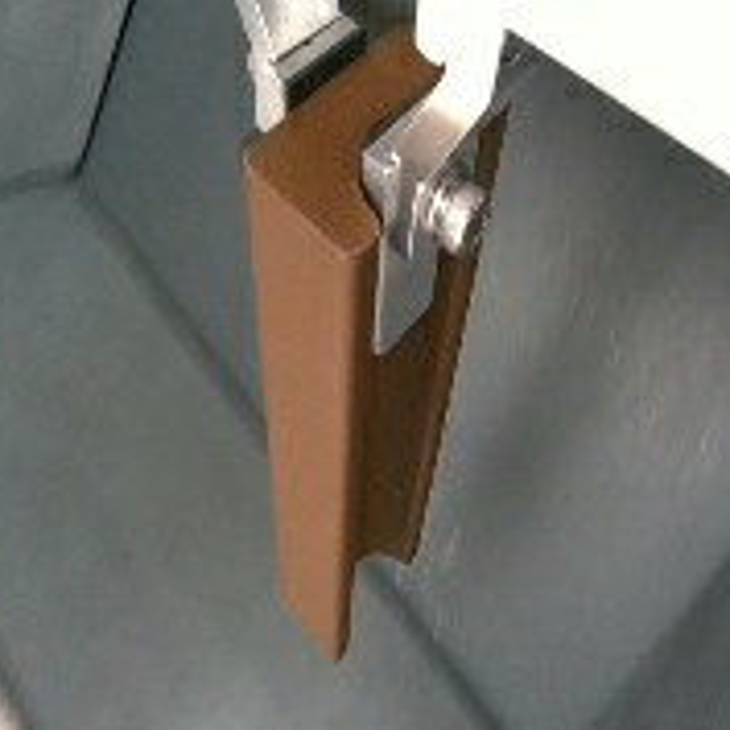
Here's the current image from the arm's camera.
depth of the surface at column 406, row 480
a: 67 cm
b: 20 cm
c: 37 cm
b: 20 cm

Estimate the camera's range to the surface at column 307, row 323.
a: 23 cm
b: 13 cm
b: 13 cm

Would you say the surface at column 703, row 360 is behind the surface at column 340, row 138, depth-wise, from the camera's view?
a: Yes
b: No
a: Yes

what is distance of the surface at column 327, row 233 to the camera
a: 11 cm
b: 6 cm
a: 11 cm

